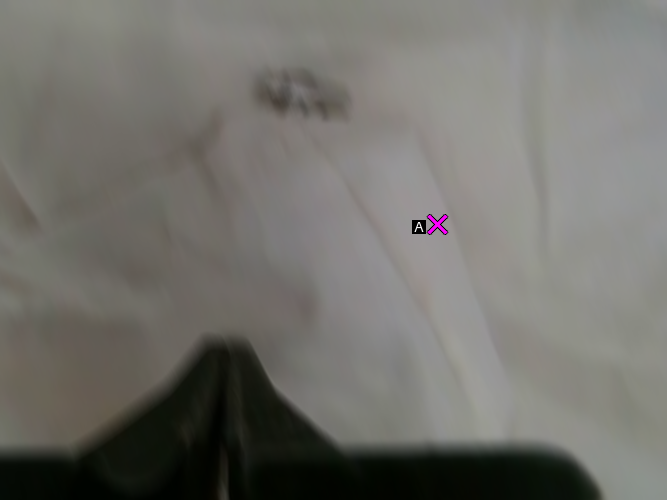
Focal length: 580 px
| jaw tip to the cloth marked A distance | 6.7 centimetres |
